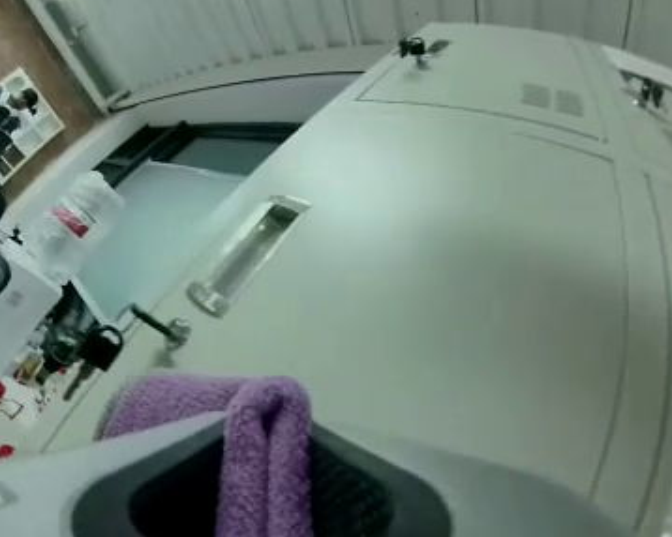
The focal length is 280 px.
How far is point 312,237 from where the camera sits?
194 mm

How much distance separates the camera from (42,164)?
8.490ft

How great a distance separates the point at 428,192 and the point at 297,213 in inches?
3.80

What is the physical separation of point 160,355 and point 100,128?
4.516 metres

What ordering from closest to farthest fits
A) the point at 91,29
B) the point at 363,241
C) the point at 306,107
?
the point at 363,241, the point at 306,107, the point at 91,29

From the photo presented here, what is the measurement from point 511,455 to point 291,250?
0.164 metres

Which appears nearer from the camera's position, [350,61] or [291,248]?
[291,248]

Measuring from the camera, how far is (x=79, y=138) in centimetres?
293.5

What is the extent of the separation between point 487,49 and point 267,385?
54.0 cm

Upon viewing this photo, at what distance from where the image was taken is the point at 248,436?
0.251 feet

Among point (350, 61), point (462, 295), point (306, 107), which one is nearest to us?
point (462, 295)

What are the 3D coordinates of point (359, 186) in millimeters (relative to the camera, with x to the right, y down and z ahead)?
(19, -62, 218)

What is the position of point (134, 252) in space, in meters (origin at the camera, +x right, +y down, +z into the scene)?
(-1.311, -0.110, 1.565)

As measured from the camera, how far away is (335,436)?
0.083 m

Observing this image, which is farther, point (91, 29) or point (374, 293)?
point (91, 29)

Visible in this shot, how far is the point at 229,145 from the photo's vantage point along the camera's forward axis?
2311mm

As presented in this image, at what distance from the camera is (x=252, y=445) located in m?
0.075

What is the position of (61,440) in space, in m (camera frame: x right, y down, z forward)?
(-0.184, 0.124, 0.121)

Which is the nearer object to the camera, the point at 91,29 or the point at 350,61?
the point at 350,61

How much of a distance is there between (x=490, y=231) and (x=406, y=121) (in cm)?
15.4

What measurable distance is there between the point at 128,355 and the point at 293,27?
2.307 m

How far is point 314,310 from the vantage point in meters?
0.160

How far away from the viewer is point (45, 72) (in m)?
2.156
